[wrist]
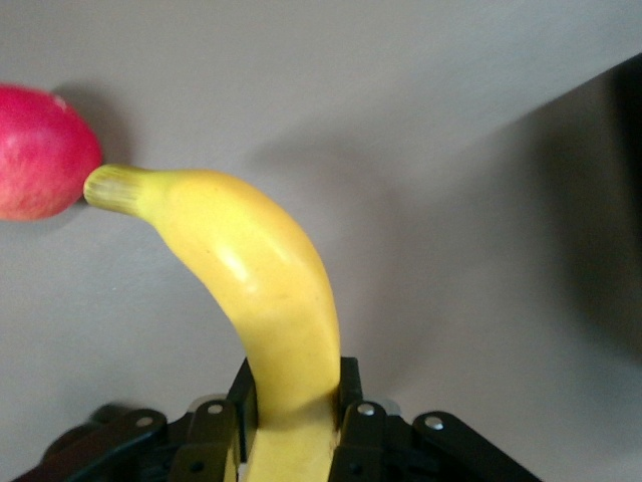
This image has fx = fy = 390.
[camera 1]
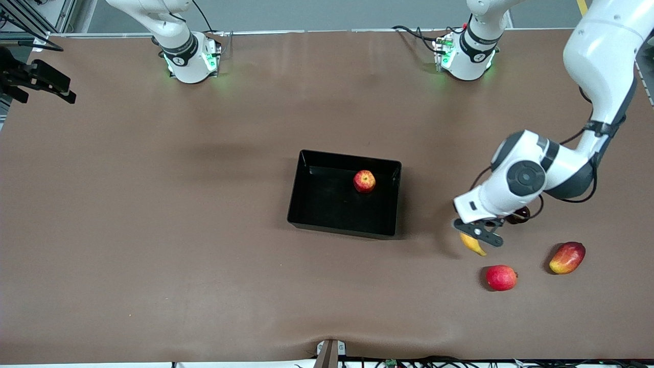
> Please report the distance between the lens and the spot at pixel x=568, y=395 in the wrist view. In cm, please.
26.8
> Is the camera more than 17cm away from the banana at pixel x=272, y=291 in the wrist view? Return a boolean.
false
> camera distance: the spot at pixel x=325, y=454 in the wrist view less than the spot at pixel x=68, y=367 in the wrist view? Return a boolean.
true
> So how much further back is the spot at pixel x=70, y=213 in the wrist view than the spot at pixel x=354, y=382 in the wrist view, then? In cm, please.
12.6
